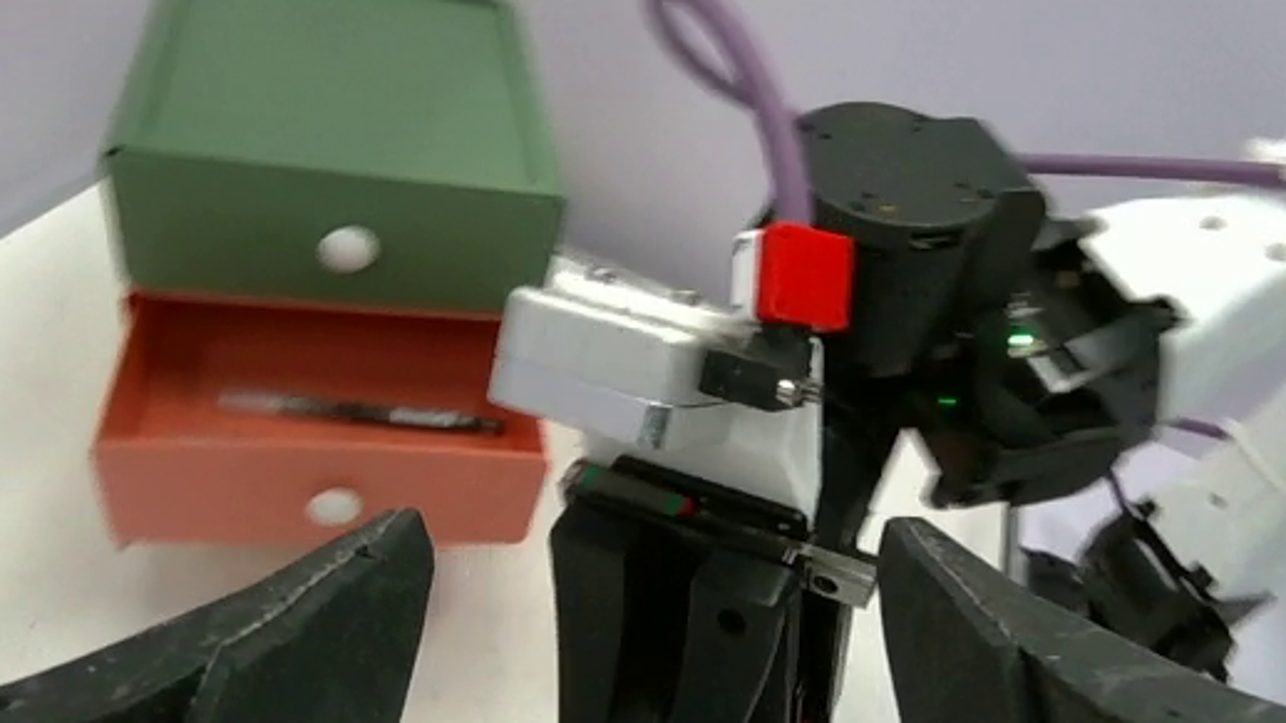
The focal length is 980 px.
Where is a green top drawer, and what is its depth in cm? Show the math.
Pixel: (331, 137)
Edge pixels: (118, 115), (551, 148)
Size in the image = √((551 − 118)² + (148 − 115)²) = 434 px
True size ≈ 18.1 cm
Distance = focal length × true size ÷ size in the image = 980 × 18.1 ÷ 434 = 40.9 cm
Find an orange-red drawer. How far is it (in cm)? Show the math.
Pixel: (192, 468)
Edge pixels: (103, 417), (543, 430)
Size in the image = √((543 − 103)² + (430 − 417)²) = 440 px
True size ≈ 18.6 cm
Distance = focal length × true size ÷ size in the image = 980 × 18.6 ÷ 440 = 41.4 cm
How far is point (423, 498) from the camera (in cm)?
43.5
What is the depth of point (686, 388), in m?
0.186
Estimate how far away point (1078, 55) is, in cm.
65.6
